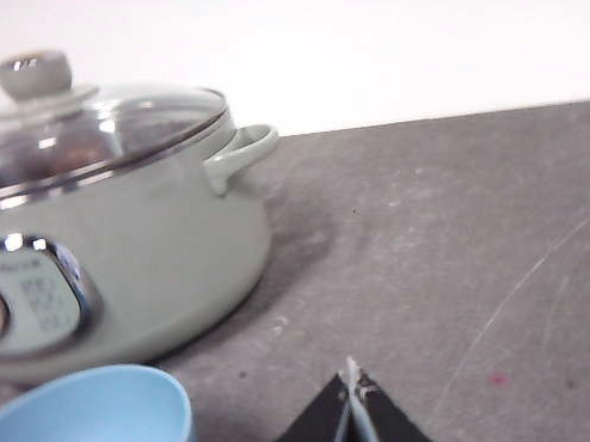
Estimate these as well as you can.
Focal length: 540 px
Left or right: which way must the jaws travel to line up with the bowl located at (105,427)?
Left
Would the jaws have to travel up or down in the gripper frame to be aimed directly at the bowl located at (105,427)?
Down
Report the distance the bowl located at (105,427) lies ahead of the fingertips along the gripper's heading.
12.5 cm
